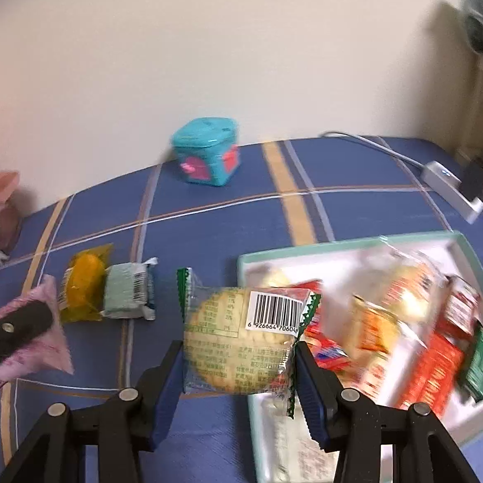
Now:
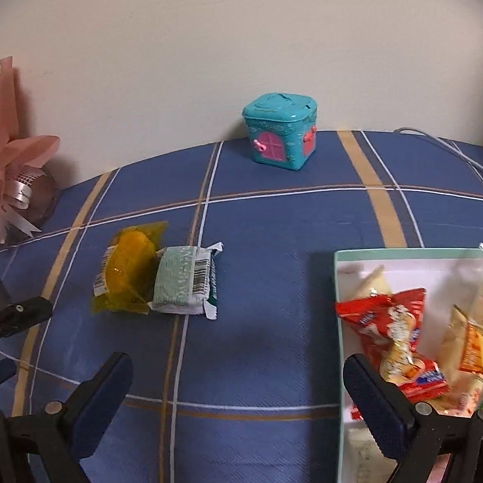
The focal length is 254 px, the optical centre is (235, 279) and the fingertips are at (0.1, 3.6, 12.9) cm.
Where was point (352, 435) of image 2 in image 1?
[268, 405]
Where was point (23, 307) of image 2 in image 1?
[13, 325]
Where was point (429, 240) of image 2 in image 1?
[340, 234]
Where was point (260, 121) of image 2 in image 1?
[185, 148]
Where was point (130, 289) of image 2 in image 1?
[86, 303]
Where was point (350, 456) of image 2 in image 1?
[271, 424]
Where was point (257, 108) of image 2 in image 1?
[183, 136]
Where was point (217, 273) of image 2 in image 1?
[154, 283]
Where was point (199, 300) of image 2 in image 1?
[138, 306]
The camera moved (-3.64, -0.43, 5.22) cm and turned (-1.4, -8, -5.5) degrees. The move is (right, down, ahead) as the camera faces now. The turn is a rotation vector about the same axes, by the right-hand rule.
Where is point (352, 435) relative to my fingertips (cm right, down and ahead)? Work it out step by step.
In image 1: (268, 405)
Lens distortion: too large to triangulate
Estimated depth ≈ 13.9 cm
Right of the camera ≈ 8.2 cm
Down from the camera ≈ 10.9 cm
From the fingertips = (right, down, depth) - fingertips = (8.2, 10.9, 13.9) - (0.1, 3.6, 12.9) = (8.1, 7.3, 1.0) cm
Between the fingers? no
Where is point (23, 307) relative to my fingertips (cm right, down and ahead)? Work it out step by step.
In image 1: (13, 325)
Lens distortion: too large to triangulate
Estimated depth ≈ 11.9 cm
Right of the camera ≈ -13.5 cm
Down from the camera ≈ 1.8 cm
From the fingertips = (right, down, depth) - fingertips = (-13.5, 1.8, 11.9) - (0.1, 3.6, 12.9) = (-13.6, -1.8, -1.0) cm
Between the fingers? no
